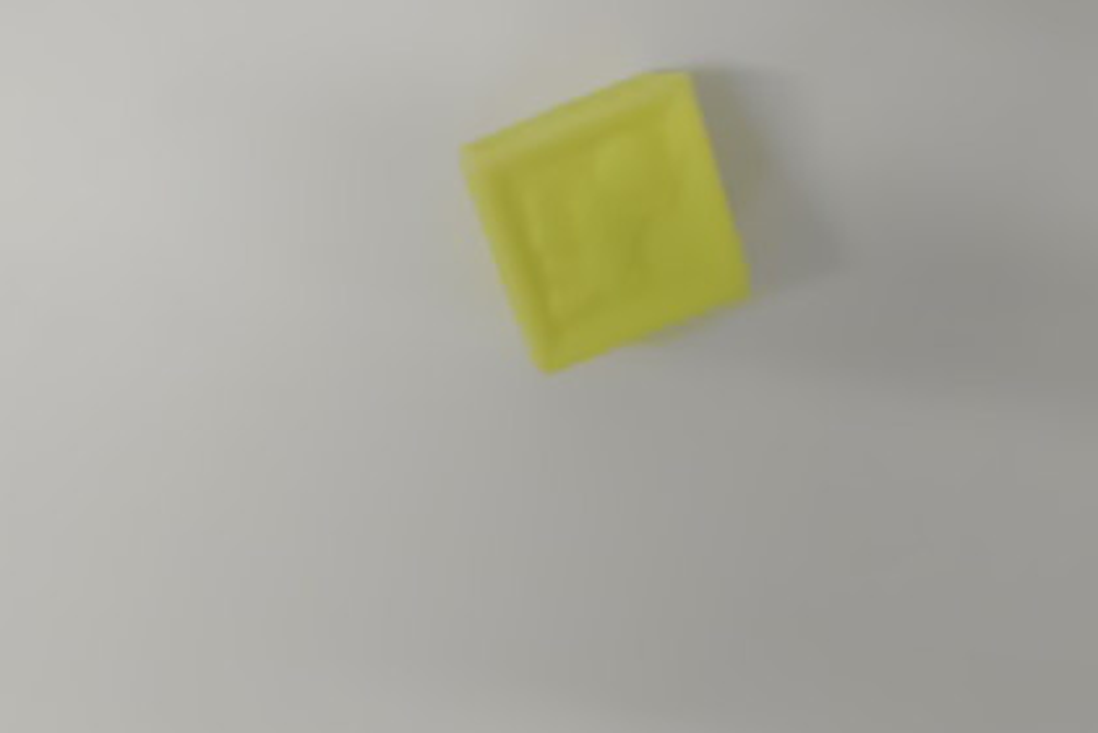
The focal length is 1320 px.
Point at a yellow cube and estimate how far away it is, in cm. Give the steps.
Location: (601, 194)
Opposite edges: (569, 105), (652, 330)
Size in pixels = √((652 - 569)² + (330 - 105)²) = 240 px
Real size ≈ 5.6 cm
Distance from the camera = focal length · real size / size in pixels = 1320 · 5.6 / 240 = 30.8 cm
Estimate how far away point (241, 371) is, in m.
0.371
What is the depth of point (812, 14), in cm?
34.4
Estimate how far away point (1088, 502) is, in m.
0.380
